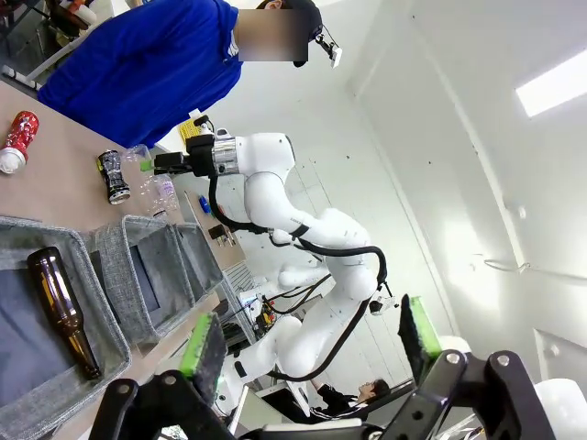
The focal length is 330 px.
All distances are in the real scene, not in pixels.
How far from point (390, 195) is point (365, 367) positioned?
201.3cm

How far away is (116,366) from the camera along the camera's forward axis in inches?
16.04

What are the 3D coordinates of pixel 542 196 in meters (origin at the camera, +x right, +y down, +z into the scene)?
(1.512, -0.179, 1.630)

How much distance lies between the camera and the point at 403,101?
2.763 metres

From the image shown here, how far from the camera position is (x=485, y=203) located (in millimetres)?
2276

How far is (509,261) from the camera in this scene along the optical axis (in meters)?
2.215

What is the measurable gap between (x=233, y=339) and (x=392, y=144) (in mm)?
2499

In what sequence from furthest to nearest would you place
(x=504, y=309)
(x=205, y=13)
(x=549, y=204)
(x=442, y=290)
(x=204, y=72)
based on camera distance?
(x=442, y=290) → (x=504, y=309) → (x=549, y=204) → (x=204, y=72) → (x=205, y=13)

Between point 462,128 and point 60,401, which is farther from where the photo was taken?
point 462,128

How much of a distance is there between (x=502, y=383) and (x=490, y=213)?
2614 millimetres

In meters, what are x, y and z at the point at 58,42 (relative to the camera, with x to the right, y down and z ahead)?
(-1.923, -1.490, 1.903)

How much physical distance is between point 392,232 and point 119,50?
3402 mm

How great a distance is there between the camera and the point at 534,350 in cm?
216.6

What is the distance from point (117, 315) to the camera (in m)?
0.491

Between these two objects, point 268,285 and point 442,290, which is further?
point 442,290

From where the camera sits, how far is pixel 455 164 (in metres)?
2.458

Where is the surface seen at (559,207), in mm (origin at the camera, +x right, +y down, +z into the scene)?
(1546, -106, 1500)

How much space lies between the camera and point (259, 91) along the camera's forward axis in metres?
3.168

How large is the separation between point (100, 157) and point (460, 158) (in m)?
2.445

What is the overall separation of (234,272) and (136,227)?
1.917 meters

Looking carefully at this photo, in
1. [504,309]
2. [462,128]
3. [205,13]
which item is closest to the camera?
[205,13]

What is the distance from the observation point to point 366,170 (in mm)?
3693

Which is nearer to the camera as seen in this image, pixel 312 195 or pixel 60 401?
pixel 60 401
